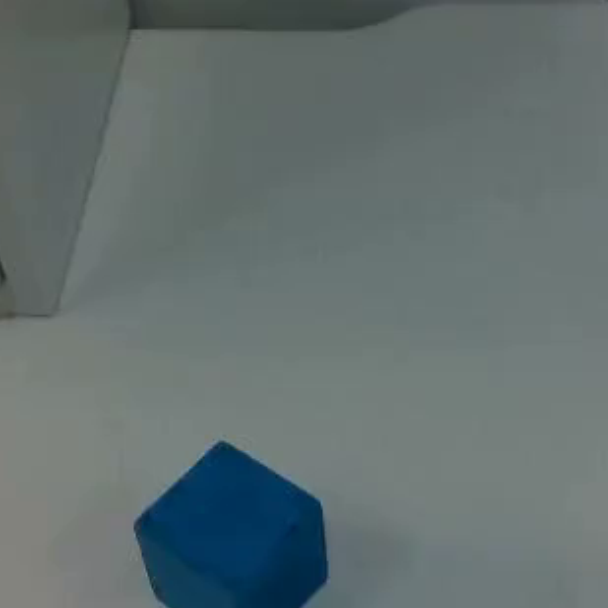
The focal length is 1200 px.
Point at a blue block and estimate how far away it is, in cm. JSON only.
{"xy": [233, 542], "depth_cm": 42.7}
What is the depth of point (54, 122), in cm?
58.8
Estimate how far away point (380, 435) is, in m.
0.527
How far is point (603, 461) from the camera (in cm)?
51.0
